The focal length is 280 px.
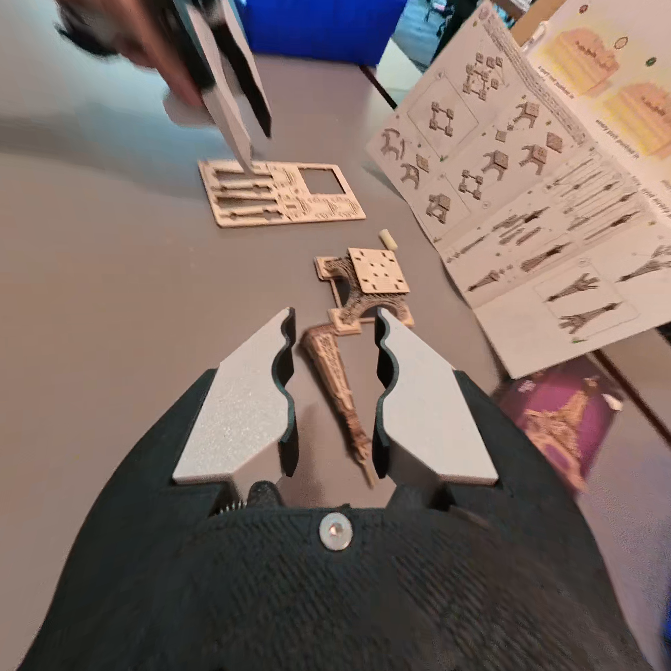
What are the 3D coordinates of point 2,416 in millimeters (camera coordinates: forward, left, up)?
(159, 188, -46)

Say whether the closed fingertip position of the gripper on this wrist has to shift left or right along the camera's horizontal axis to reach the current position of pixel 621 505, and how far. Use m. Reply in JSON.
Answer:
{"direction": "right", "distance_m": 0.262}

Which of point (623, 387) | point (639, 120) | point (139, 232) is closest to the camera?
point (139, 232)

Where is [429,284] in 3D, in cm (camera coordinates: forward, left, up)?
(31.7, -10.6, 5.7)

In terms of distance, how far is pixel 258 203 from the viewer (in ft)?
0.96

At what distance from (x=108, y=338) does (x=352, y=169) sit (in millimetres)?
334

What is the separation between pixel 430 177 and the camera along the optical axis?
0.35 m

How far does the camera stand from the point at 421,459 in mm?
65

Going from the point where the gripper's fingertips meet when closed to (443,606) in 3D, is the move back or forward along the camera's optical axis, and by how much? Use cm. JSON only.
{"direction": "back", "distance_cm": 11.1}

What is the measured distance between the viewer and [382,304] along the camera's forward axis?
27.1 centimetres

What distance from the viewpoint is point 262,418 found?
0.247ft

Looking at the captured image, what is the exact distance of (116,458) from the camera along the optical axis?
0.545ft

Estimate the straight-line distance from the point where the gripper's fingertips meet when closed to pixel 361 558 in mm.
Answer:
118

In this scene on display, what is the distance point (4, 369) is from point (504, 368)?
395 mm

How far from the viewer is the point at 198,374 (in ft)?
0.66

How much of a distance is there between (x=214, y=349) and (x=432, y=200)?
1.015ft

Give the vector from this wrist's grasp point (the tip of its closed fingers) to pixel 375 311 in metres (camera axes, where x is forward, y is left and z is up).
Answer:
(0.121, -0.039, 0.009)

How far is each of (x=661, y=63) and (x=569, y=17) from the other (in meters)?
0.10

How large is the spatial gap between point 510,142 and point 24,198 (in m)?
0.44

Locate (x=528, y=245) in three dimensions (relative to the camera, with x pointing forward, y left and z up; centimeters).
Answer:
(28.8, -19.7, 9.2)

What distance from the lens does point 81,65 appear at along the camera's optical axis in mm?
303

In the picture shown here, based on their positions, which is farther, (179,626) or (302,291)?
(302,291)

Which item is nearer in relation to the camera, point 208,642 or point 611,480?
point 208,642

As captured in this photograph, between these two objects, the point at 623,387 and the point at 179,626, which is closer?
the point at 179,626

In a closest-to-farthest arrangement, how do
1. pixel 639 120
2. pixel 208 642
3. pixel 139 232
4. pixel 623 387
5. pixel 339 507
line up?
pixel 208 642
pixel 339 507
pixel 139 232
pixel 639 120
pixel 623 387

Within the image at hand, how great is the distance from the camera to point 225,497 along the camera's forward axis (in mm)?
62

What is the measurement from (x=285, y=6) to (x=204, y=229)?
1.287 ft
